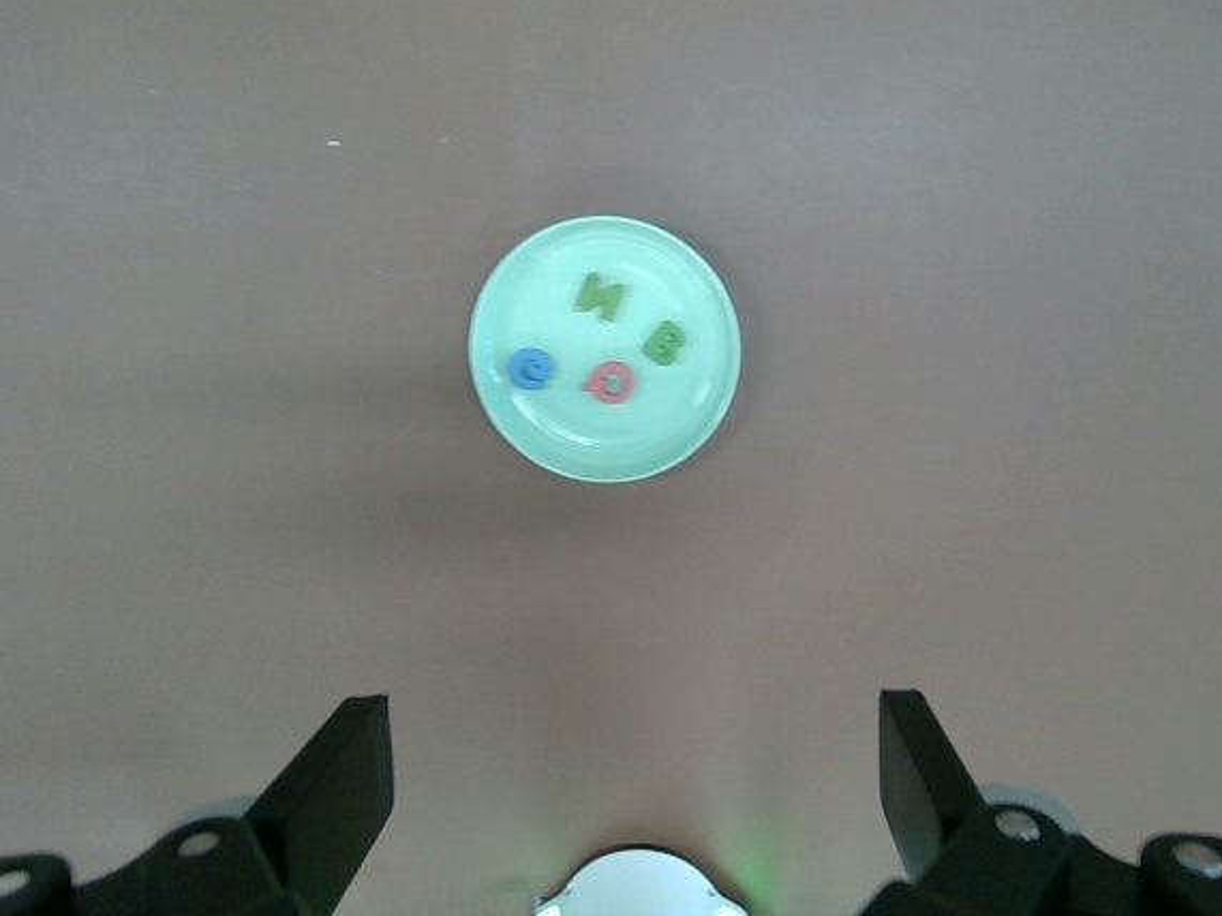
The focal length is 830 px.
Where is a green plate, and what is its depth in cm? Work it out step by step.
Location: (606, 339)
Edges: (469, 349), (739, 349)
Size in pixels = 739 - 469 = 270 px
Physical size: about 20.1 cm
Depth = focal length * physical size / size in pixels = 830 * 20.1 / 270 = 61.8 cm
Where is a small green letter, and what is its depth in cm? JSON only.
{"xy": [591, 296], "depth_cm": 62.6}
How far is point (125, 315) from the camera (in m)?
0.633
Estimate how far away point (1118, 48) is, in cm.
59.1
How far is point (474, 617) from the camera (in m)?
0.680
